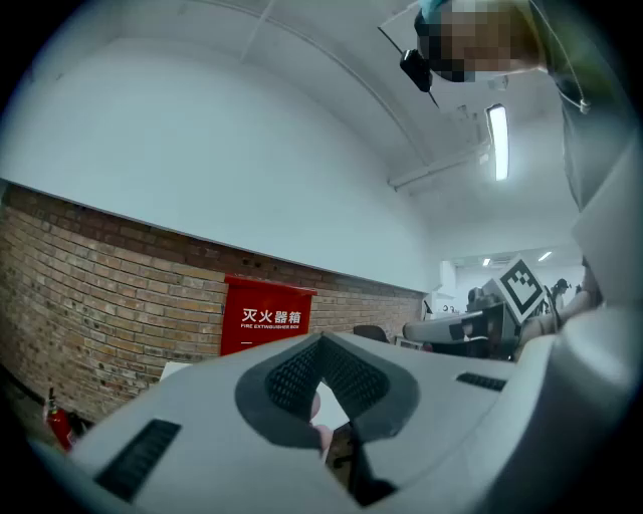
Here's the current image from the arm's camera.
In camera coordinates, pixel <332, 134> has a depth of 4 feet.
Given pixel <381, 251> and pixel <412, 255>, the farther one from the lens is pixel <412, 255>.
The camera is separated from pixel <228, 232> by 2 feet.
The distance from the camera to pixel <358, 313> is 5 feet.
